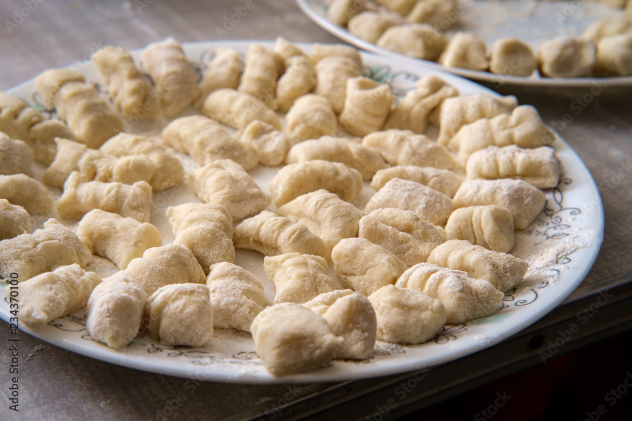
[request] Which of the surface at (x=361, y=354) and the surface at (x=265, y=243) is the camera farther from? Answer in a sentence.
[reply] Of the pair the surface at (x=361, y=354) and the surface at (x=265, y=243), the one farther out is the surface at (x=265, y=243).
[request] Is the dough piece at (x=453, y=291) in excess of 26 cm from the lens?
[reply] yes
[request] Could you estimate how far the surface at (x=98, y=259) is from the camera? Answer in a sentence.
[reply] The picture puts the surface at (x=98, y=259) at a depth of 37.7 cm.
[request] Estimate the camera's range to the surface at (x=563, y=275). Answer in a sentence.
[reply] The picture puts the surface at (x=563, y=275) at a depth of 35.8 cm.
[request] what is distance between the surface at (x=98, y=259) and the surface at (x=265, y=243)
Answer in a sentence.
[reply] The surface at (x=98, y=259) and the surface at (x=265, y=243) are 7.3 cm apart.
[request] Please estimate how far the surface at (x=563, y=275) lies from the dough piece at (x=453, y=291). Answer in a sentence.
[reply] The vector from the surface at (x=563, y=275) to the dough piece at (x=453, y=291) has a length of 5.2 cm.
